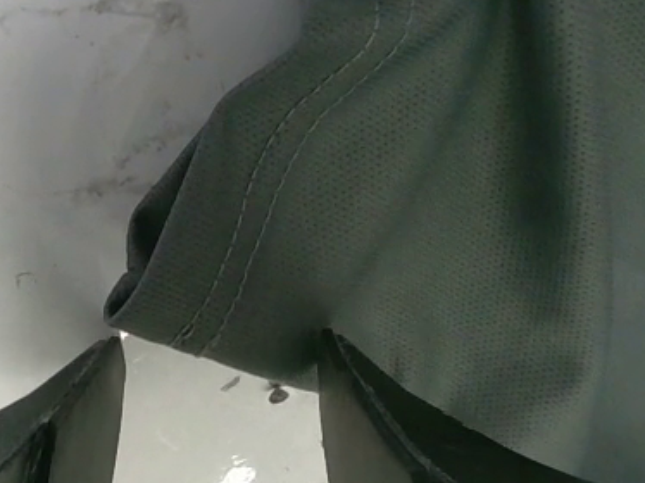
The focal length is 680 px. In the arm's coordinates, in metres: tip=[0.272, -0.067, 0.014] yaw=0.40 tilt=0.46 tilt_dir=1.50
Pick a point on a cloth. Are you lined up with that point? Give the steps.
Cloth: pixel (492, 176)
Where the gripper would land: (216, 354)
Error right in the image ≈ 0.064 m
Error up in the image ≈ 0.035 m
Image right, in the arm's axes = (cos(yaw), sin(yaw)) = (cos(0.40), sin(0.40)) = (0.921, 0.389)
Image up, in the arm's axes = (-sin(yaw), cos(yaw)) = (-0.389, 0.921)
Move = error right × image right + error up × image up = 0.064 × (0.921, 0.389) + 0.035 × (-0.389, 0.921) = (0.045, 0.057) m
Goal = tip + move = (0.272, -0.067) + (0.045, 0.057) = (0.317, -0.010) m
Length of the move = √(0.045² + 0.057²) = 0.073 m
Lined up (within 0.02 m)? 0.073 ≥ 0.02, so no
